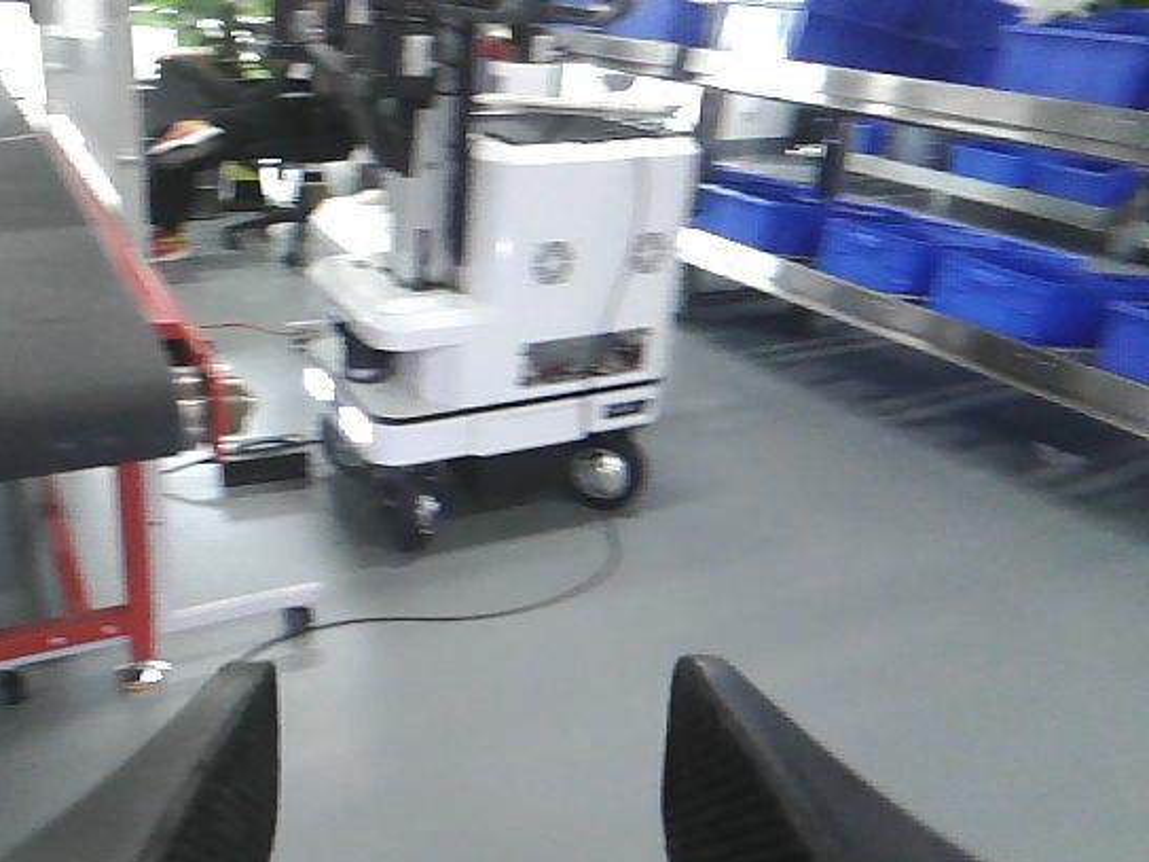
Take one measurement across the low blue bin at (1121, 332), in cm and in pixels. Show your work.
Real span: about 15.3 cm
Endpoints: (1121, 303), (1121, 373)
Apparent span = 373 - 303 = 70 px
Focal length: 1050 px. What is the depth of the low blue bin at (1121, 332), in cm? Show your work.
Distance = focal length * real span / apparent span = 1050 * 15.3 / 70 = 229.5 cm
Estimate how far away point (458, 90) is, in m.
1.909
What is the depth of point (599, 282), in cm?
211.4
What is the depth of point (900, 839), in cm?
8.2
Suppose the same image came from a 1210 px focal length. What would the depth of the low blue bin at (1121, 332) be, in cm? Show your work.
Distance = focal length * real span / apparent span = 1210 * 15.3 / 70 = 264.5 cm
